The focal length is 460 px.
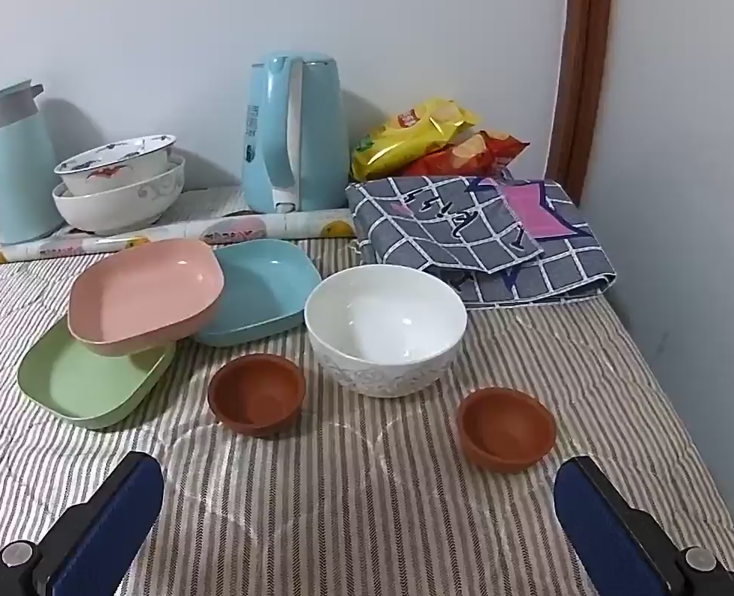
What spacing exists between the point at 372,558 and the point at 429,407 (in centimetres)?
13.3

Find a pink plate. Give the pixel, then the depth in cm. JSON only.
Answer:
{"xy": [145, 295], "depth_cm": 39.8}

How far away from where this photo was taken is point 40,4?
1.551 feet

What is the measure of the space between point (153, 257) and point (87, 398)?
15.4 centimetres

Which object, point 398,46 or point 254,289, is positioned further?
point 398,46

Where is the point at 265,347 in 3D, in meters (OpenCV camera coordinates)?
(-0.089, 0.043, 0.396)

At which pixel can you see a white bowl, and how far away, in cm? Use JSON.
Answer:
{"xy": [386, 328], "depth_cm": 39.1}

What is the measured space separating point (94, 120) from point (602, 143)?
797 mm

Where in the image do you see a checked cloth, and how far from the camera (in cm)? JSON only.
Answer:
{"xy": [482, 235], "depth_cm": 49.3}

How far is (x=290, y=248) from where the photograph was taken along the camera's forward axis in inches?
18.85

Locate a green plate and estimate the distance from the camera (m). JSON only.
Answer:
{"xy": [93, 373], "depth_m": 0.358}

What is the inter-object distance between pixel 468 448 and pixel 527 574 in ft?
0.310

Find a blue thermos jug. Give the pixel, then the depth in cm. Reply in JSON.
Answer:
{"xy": [10, 164], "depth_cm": 49.1}

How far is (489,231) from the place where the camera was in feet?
1.628

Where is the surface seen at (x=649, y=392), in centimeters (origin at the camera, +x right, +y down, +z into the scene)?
(26.1, 8.3, 36.2)

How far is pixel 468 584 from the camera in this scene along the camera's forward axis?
23.4 centimetres

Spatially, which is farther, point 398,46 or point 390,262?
point 398,46

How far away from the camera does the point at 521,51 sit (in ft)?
2.045

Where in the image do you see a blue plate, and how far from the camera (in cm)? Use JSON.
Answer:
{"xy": [265, 287], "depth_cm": 46.0}

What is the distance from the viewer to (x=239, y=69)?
0.601 meters

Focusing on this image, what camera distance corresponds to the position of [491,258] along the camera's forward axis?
1.541 ft

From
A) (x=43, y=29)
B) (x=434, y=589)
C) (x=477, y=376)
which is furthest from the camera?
(x=43, y=29)

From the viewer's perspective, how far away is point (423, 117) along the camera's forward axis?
23.40 inches
